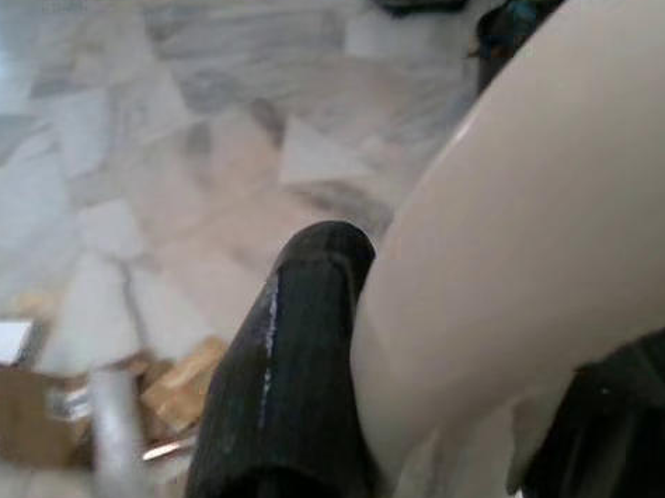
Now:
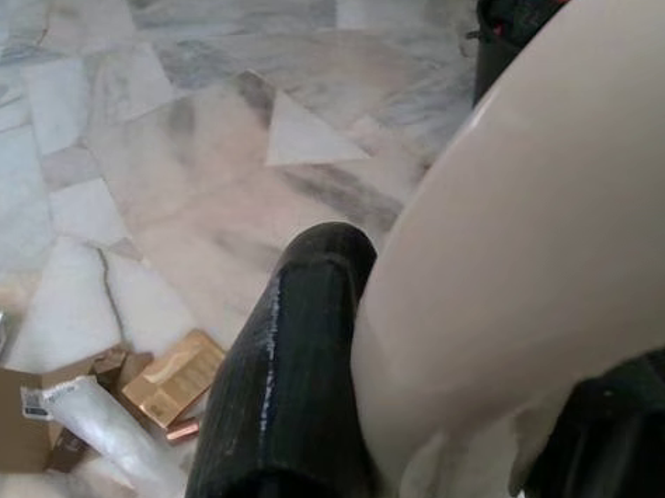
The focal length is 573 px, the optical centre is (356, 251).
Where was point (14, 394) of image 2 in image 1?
[40, 396]
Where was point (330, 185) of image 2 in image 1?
[340, 200]
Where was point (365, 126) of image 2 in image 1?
[372, 145]
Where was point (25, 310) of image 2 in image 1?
[53, 319]
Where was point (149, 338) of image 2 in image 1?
[168, 345]
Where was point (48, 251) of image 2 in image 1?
[73, 266]
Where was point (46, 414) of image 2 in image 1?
[69, 415]
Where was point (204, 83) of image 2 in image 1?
[219, 109]
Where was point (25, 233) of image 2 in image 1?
[52, 249]
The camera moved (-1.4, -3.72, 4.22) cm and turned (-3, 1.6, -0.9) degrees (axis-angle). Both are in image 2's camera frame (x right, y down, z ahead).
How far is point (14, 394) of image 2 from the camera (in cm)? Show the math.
Match in image 1: (40, 396)
Lens distortion: small
Corrected for the turn = (40, 396) rotated by (3, -1.6, 0.9) degrees = (21, 361)
Shift in y = 361 - 394 = -33 px
Pixels from centre = 361 - 251 = 110 px
Depth = (focal length · move down - pixels from centre · move ahead) / shift = (573 · (-3.72) - 110 · 4.22) / (-33) = (-2131.56 - 464.2) / (-33) = -2595.76 / (-33) = 78.7 cm
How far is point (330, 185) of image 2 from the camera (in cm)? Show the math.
Match in image 1: (340, 200)
Lens distortion: small
Corrected for the turn = (340, 200) rotated by (3, -1.6, 0.9) degrees = (325, 169)
Shift in y = 169 - 185 = -16 px
Pixels from centre = 169 - 251 = -82 px
Depth = (focal length · move down - pixels from centre · move ahead) / shift = (573 · (-3.72) - (-82) · 4.22) / (-16) = (-2131.56 - (-346.04)) / (-16) = -1785.52 / (-16) = 111.6 cm
